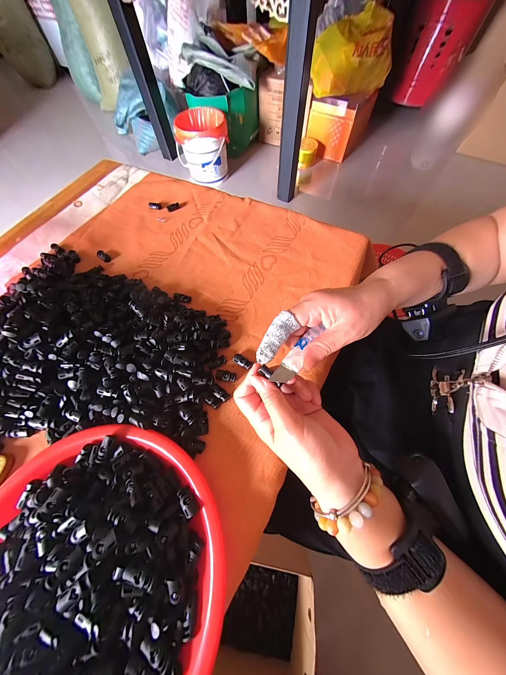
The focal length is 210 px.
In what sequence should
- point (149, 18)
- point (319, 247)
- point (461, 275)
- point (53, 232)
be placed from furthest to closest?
point (149, 18), point (53, 232), point (319, 247), point (461, 275)

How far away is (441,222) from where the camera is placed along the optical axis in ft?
4.923

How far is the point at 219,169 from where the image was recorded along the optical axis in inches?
48.43

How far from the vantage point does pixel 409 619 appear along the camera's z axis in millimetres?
157

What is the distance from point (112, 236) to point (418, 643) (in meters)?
0.640

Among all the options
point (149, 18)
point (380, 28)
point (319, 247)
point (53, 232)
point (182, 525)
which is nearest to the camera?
point (182, 525)

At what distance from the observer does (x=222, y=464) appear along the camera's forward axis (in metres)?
0.246

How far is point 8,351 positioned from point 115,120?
6.358 feet

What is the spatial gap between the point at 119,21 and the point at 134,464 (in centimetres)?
168.9

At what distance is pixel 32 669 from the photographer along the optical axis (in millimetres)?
170

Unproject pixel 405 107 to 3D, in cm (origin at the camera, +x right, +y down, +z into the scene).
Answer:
(105.1, -158.4, 147.0)

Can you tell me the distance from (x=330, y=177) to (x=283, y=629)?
2065 millimetres

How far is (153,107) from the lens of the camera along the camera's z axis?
1160 mm

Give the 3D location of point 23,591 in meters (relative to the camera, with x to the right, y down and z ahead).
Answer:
(-0.203, 0.224, 0.189)

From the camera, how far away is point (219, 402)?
0.895ft

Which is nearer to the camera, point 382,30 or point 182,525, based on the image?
point 182,525

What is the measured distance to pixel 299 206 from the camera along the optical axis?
1.530 metres

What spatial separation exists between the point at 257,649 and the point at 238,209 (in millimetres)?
1011

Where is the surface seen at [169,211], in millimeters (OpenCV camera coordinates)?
(-173, -263, 445)

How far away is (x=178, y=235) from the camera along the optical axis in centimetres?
41.6

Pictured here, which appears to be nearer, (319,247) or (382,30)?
(319,247)

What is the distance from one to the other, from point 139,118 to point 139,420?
191.7 centimetres

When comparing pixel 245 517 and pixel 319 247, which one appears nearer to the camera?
pixel 245 517
